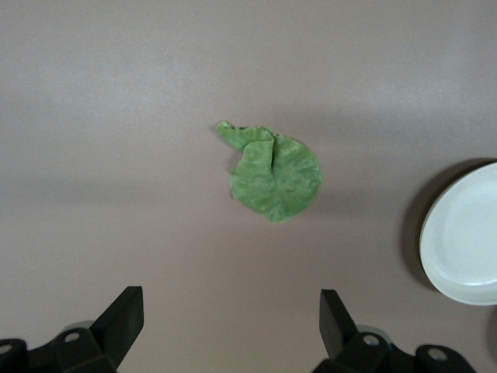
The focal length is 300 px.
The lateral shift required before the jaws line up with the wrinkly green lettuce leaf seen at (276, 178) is 0.042 m to the right.
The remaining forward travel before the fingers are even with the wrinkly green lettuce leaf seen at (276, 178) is 0.215 m.
